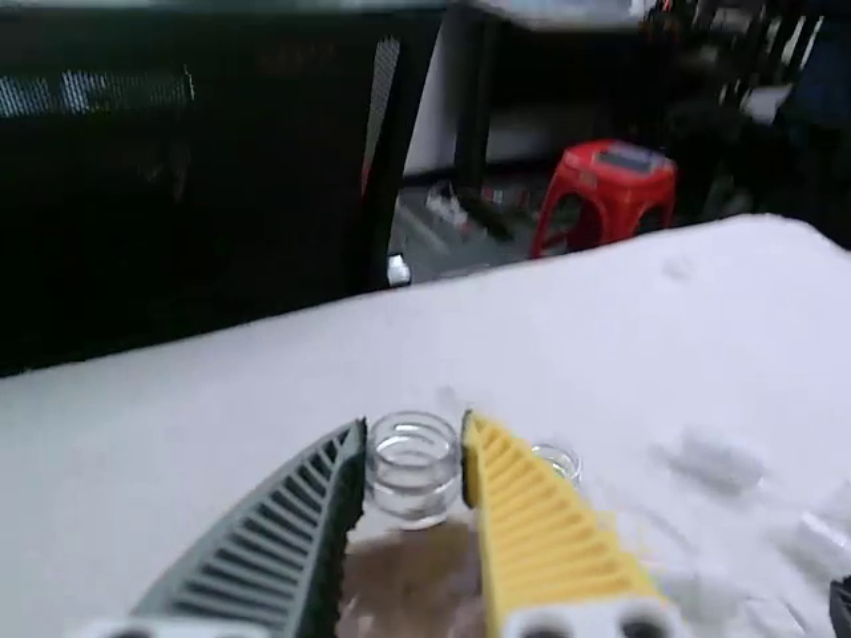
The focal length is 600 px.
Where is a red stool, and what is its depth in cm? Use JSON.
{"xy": [621, 180], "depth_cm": 144.2}
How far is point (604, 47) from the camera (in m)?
2.00
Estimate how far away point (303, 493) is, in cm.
10.3
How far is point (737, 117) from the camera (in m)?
1.56
